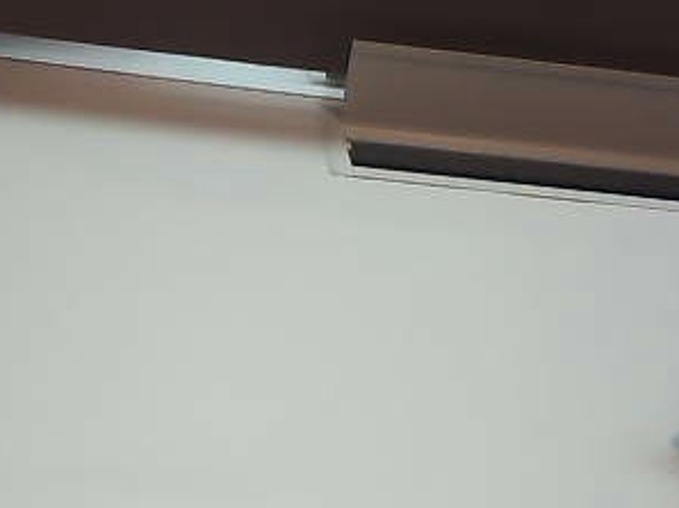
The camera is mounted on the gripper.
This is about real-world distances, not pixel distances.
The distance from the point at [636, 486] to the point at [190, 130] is 39.7 cm.
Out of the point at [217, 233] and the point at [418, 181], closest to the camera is the point at [217, 233].
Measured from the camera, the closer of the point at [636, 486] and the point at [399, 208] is the point at [636, 486].
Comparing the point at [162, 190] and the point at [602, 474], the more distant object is the point at [162, 190].
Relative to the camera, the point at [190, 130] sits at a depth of 69.2 cm.
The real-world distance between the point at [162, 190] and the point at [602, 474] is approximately 30.2 cm.
